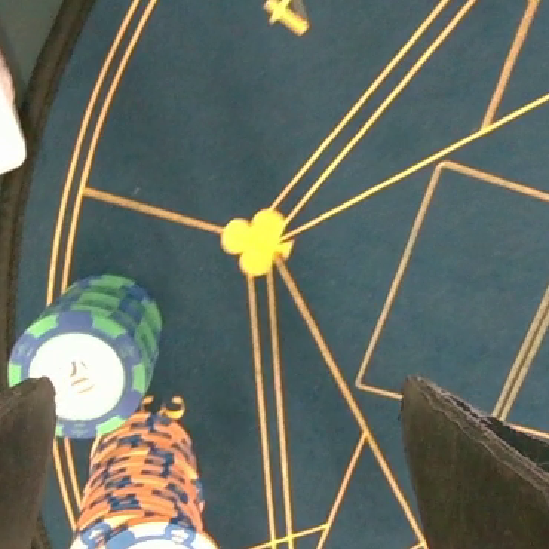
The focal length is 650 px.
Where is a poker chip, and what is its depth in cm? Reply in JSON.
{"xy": [86, 346], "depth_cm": 18.5}
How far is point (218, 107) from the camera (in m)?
0.217
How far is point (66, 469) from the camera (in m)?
0.253
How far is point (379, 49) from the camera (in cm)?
21.5
